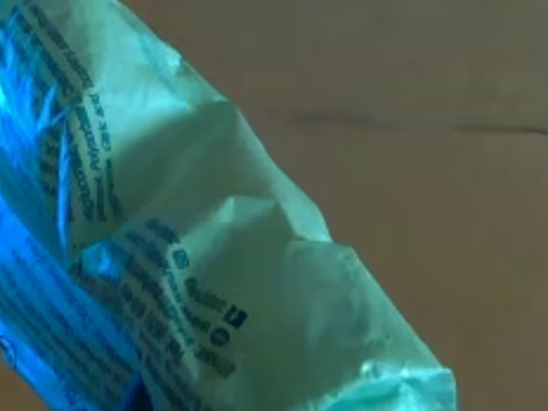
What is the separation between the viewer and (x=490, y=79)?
23.8 centimetres

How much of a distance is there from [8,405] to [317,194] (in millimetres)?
192

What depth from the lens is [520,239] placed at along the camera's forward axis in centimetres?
26.9

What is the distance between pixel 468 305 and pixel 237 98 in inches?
4.49

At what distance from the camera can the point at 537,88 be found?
0.237 m

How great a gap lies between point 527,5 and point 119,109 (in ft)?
0.569

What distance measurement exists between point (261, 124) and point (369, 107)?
3.7 cm

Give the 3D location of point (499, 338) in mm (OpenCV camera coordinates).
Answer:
(82, 48, 296)

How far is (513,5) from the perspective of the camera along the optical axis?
22.4 centimetres

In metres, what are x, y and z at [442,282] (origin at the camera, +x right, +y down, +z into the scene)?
(0.060, 0.027, 0.285)

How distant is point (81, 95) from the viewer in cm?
8.3

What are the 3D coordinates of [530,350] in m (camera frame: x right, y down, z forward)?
(0.093, 0.052, 0.297)

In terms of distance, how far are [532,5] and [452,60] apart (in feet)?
0.091

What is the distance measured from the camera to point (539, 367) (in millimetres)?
300

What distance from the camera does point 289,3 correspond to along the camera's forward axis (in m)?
0.234

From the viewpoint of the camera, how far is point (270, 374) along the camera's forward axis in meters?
0.072

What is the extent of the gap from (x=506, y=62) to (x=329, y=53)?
5.4 centimetres

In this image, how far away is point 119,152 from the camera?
8.3 centimetres
